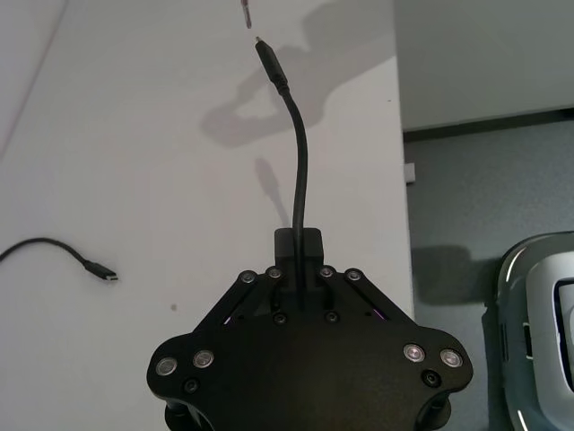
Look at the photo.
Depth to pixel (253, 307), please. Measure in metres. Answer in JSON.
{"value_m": 0.136}
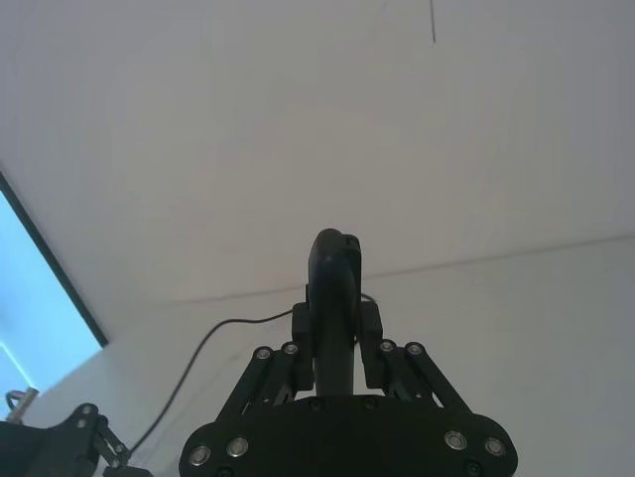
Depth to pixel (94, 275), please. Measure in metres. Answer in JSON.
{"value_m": 0.979}
